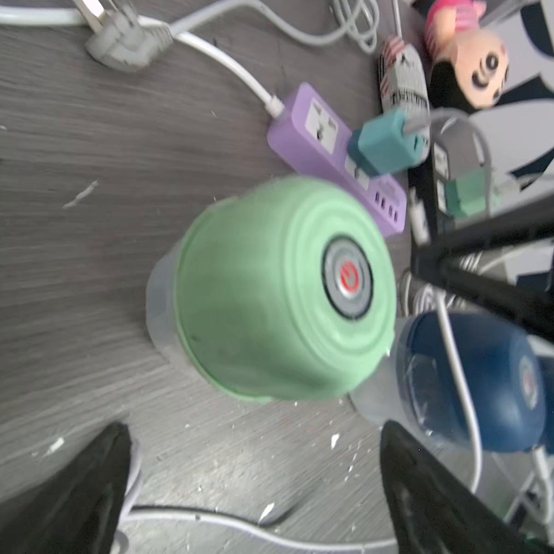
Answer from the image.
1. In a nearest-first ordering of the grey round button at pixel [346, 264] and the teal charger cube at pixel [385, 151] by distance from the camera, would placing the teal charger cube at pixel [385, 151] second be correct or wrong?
correct
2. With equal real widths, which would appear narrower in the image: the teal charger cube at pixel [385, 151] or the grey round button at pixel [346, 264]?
the teal charger cube
